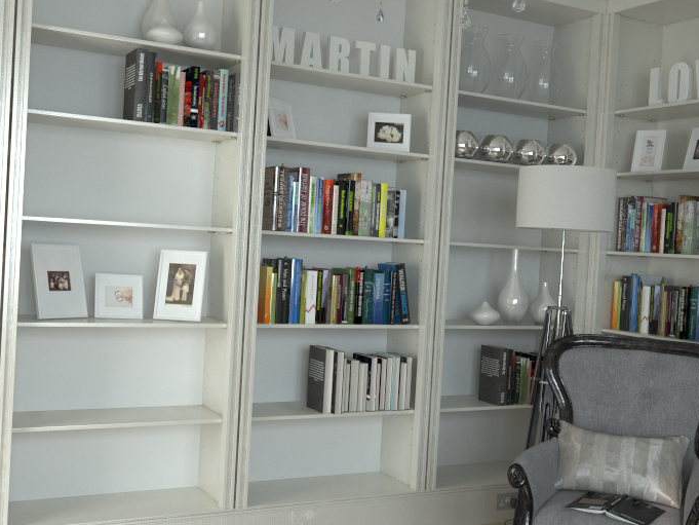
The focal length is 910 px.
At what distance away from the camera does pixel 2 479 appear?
345 centimetres

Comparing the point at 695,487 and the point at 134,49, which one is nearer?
the point at 695,487

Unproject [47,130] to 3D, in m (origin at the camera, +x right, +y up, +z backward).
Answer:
(-1.27, 0.55, -3.83)

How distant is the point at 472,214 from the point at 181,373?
1.77 meters

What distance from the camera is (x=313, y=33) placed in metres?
4.15

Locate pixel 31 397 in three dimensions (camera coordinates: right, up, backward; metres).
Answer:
(-1.34, -0.57, -3.85)

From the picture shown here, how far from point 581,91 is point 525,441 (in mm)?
1952

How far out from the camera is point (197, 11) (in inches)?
153

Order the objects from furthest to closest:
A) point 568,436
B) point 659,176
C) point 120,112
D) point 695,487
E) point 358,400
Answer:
point 659,176 → point 358,400 → point 120,112 → point 568,436 → point 695,487

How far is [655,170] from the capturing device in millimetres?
4613

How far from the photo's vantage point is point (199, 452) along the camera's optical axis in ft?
13.8

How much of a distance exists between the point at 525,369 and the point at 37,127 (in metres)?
2.62

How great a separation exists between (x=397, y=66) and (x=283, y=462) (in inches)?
78.3

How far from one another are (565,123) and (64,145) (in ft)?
8.68

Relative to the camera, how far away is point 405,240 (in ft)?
14.1

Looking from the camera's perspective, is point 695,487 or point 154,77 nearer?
point 695,487

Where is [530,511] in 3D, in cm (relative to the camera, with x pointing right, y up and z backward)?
(68, -93, -340)

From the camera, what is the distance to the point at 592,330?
476 cm

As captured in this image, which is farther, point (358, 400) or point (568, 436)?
point (358, 400)

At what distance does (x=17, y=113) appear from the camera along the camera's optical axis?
3.42m

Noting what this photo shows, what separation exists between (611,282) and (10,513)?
10.2 ft

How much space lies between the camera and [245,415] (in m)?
3.91

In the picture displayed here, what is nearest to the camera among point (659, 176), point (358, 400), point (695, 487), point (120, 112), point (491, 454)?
point (695, 487)
